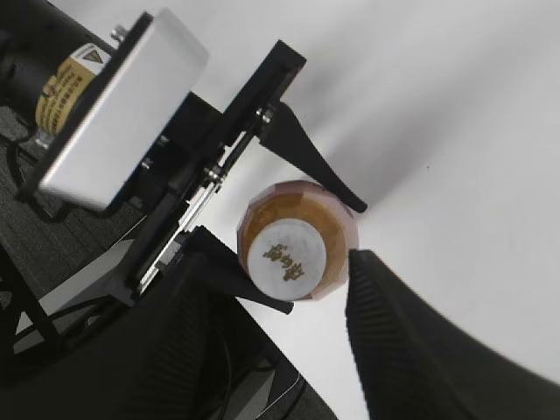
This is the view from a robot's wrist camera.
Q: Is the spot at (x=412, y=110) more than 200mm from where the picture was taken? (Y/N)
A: Y.
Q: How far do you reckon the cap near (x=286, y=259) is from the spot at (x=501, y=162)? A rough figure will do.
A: ~270mm.
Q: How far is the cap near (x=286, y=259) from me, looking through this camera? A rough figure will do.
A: ~160mm.
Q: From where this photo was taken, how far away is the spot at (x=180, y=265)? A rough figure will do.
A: ~107mm.
